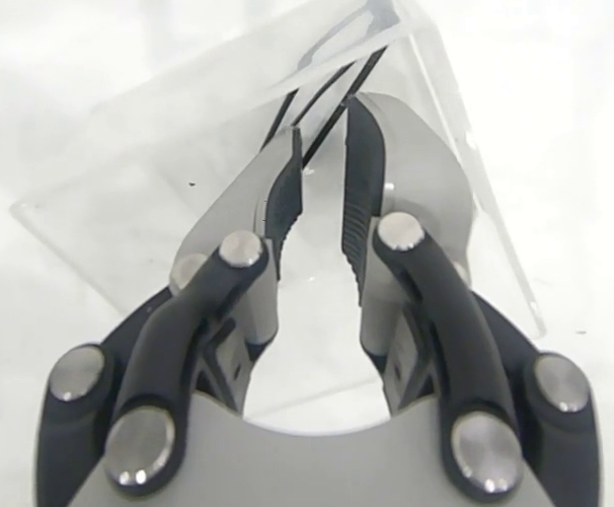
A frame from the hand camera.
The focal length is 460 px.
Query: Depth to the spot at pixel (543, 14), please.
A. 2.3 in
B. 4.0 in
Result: B. 4.0 in
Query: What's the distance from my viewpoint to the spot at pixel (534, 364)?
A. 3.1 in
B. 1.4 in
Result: A. 3.1 in
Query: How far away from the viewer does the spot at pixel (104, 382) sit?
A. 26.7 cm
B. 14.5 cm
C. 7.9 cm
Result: C. 7.9 cm
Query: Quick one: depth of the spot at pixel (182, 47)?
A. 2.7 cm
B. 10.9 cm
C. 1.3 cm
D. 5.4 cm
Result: B. 10.9 cm
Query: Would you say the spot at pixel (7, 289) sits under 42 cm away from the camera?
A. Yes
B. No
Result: A. Yes
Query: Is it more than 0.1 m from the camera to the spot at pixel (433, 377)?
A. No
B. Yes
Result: A. No
